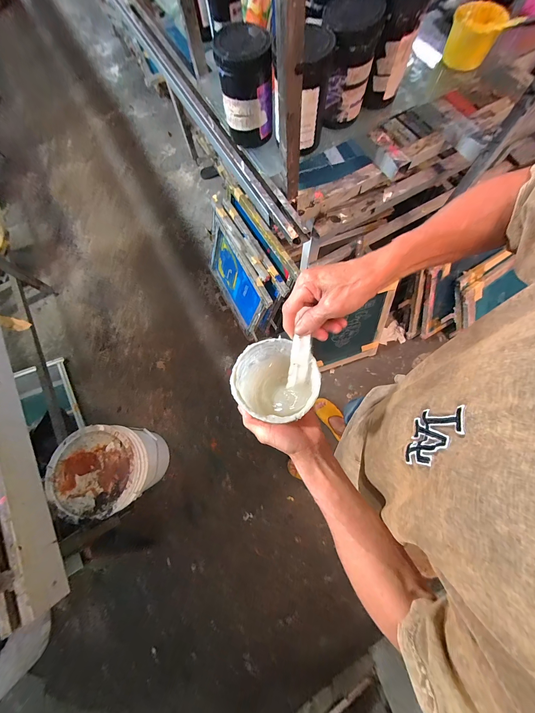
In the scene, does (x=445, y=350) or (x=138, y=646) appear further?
(x=138, y=646)

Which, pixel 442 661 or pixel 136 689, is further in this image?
pixel 136 689

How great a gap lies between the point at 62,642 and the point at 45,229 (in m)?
1.991

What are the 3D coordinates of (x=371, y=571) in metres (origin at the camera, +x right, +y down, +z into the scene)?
(0.116, 0.241, 0.281)

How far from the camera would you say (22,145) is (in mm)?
1548

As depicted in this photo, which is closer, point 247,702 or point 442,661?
point 442,661

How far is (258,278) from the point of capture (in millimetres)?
1036

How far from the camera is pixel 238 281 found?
1.215 m

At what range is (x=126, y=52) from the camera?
1.768 metres

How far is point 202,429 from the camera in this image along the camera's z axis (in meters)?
1.179

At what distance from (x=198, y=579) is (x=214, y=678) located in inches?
11.95

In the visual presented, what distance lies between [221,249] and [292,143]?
847 millimetres

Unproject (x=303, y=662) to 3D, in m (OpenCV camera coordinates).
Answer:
(0.134, 1.129, 0.924)

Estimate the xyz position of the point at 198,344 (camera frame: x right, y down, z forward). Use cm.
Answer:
(-35.6, -6.0, 128.6)

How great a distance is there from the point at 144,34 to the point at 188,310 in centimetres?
91.8

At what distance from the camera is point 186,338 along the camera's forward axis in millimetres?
1293

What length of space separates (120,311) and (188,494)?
98.3 cm

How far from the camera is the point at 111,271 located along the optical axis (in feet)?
4.592

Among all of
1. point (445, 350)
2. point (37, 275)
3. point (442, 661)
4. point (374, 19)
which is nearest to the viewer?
point (442, 661)

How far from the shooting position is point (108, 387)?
1.229m

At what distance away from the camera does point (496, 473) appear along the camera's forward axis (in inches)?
6.76

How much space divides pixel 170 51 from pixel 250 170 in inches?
20.75

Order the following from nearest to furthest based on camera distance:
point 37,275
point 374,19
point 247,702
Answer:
point 374,19
point 247,702
point 37,275
